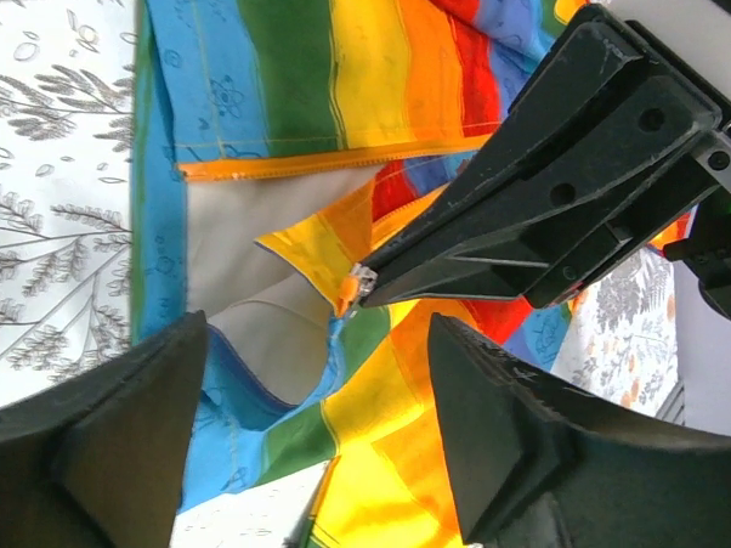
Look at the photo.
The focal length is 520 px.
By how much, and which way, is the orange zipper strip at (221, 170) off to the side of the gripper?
Around 2 in to the left.
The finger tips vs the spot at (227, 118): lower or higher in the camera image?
The finger tips are lower in the camera image.
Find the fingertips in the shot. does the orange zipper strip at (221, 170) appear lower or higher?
In the shot, the orange zipper strip at (221, 170) appears higher than the fingertips.
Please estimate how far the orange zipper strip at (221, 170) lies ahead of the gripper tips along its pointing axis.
4 in more.
